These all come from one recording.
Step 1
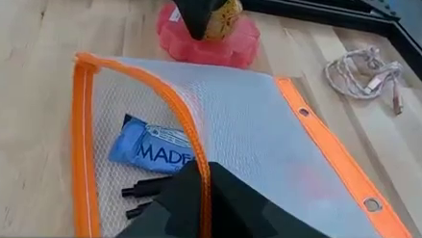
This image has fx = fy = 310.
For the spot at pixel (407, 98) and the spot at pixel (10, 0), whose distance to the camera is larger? spot at pixel (407, 98)
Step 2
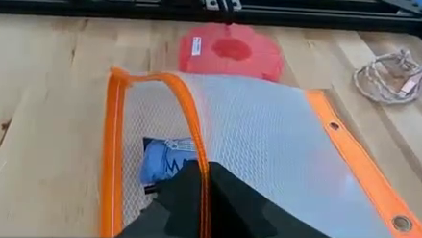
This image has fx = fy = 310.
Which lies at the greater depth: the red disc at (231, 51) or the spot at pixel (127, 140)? red disc at (231, 51)
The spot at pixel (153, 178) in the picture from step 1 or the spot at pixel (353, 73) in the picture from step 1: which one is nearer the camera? spot at pixel (153, 178) in the picture from step 1
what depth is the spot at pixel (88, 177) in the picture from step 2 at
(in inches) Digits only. 9.8
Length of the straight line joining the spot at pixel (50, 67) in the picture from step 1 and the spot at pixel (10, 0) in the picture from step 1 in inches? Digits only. 4.9
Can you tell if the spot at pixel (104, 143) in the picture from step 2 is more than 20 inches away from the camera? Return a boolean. False
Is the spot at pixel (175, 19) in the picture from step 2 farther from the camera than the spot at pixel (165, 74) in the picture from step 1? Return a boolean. True
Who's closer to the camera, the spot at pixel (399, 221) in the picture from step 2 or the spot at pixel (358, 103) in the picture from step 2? spot at pixel (399, 221) in the picture from step 2
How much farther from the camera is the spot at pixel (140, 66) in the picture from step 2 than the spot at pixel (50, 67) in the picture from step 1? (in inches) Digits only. 3.0
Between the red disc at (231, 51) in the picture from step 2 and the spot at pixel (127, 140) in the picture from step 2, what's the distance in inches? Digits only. 6.6
